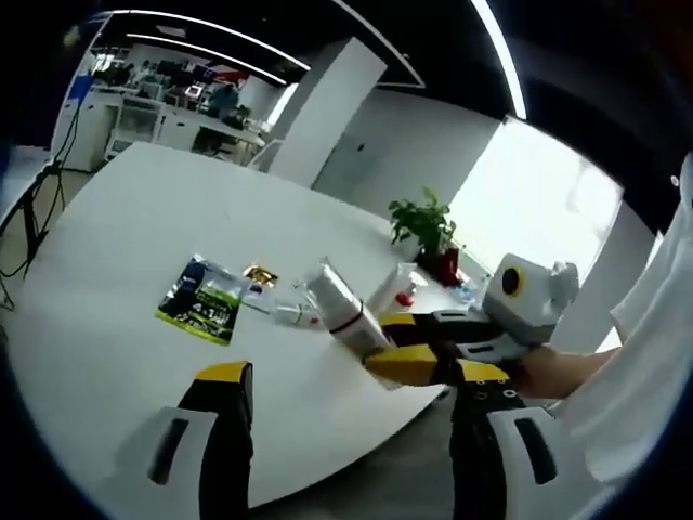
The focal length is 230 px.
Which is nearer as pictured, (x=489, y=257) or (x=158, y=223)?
(x=158, y=223)

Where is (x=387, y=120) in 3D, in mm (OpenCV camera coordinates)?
(568, -2174, 3083)

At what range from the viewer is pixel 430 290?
91.7 centimetres

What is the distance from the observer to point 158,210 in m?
0.376

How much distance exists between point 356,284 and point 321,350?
11.16 inches

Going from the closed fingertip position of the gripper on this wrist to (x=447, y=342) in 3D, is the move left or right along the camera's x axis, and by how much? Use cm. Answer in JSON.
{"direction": "right", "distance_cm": 7.6}

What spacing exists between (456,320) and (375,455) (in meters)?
0.233

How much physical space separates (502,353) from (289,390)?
0.833ft

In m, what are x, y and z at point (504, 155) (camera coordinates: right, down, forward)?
(1.781, -1.213, 2.021)

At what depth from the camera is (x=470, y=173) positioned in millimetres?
2310

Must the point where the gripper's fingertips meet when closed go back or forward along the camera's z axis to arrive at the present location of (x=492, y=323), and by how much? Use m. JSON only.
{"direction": "forward", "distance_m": 0.059}

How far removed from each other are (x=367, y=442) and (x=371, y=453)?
2.4 centimetres

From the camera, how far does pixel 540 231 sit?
1.759 meters

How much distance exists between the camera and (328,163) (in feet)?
12.488

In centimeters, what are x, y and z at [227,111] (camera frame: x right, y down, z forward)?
(-183.0, -221.6, 251.6)

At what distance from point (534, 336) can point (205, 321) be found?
0.378m

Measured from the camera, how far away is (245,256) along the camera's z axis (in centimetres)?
45.0

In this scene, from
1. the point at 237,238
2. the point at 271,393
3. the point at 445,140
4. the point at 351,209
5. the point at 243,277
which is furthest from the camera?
the point at 445,140

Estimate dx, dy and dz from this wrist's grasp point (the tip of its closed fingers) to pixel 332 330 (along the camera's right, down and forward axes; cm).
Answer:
(-0.9, -0.4, 2.0)

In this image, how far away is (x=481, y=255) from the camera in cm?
223.2

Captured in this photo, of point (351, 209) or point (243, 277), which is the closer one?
point (243, 277)

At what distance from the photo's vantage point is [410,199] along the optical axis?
9.206 ft

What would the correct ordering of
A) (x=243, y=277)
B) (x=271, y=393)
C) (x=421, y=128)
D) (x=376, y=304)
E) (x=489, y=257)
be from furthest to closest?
(x=421, y=128) → (x=489, y=257) → (x=243, y=277) → (x=376, y=304) → (x=271, y=393)

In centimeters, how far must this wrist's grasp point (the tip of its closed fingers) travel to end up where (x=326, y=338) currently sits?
27.6

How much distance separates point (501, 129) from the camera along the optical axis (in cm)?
200.6

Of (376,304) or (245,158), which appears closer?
(376,304)

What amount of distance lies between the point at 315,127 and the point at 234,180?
7.469 feet
